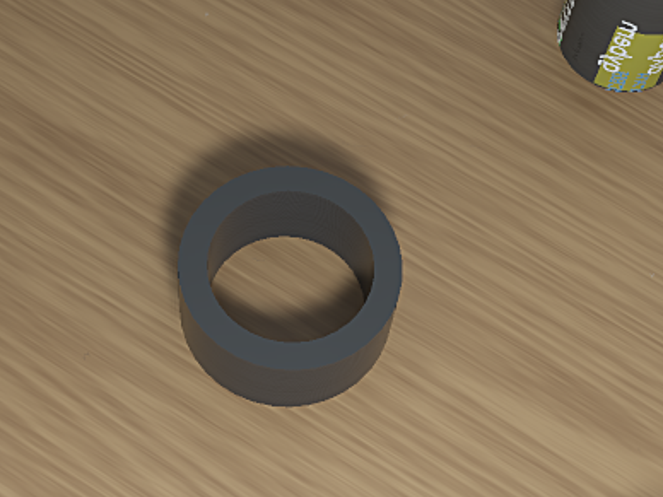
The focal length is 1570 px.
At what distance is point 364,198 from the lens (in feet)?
2.389

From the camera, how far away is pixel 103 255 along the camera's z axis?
0.759 m

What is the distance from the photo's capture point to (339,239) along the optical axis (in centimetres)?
75.3

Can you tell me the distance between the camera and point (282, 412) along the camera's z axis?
2.397 ft

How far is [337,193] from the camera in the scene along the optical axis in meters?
0.728
